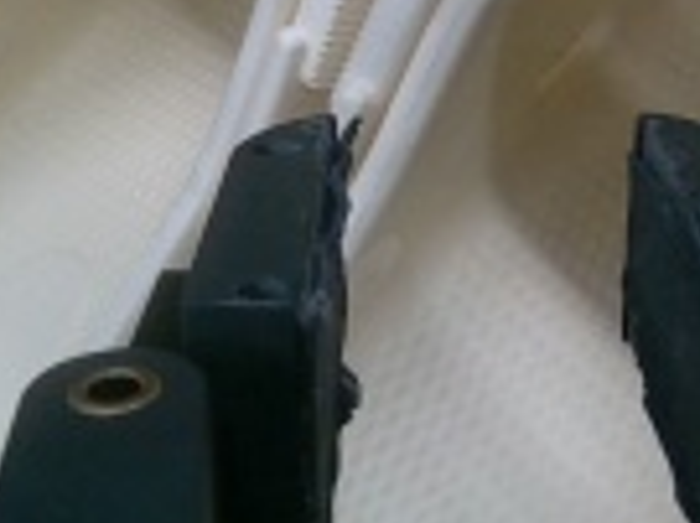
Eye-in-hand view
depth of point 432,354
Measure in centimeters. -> approx. 20.2 centimeters
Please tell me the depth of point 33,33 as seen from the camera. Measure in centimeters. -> approx. 22.6 centimeters
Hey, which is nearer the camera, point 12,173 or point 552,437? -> point 552,437
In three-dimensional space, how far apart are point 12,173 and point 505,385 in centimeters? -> approx. 10.8 centimeters
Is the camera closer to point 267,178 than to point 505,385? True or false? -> true
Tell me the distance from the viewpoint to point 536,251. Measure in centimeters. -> approx. 20.5 centimeters
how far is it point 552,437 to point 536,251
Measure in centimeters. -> approx. 3.3 centimeters
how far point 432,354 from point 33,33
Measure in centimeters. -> approx. 10.3 centimeters
